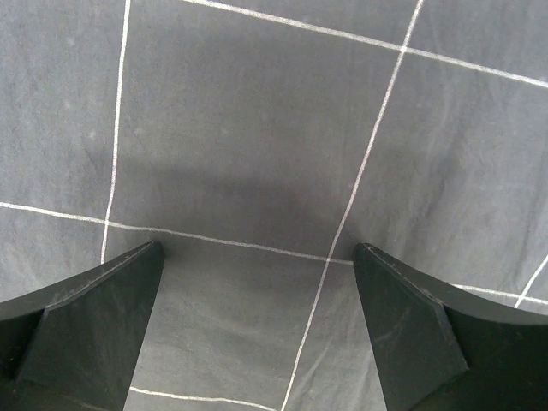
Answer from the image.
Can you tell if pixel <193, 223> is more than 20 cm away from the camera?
nope
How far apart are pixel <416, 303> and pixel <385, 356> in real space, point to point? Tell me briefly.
roughly 3.3 cm
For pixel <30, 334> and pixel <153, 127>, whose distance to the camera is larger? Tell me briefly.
The more distant is pixel <153, 127>.
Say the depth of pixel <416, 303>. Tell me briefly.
I'd estimate 8.7 cm.
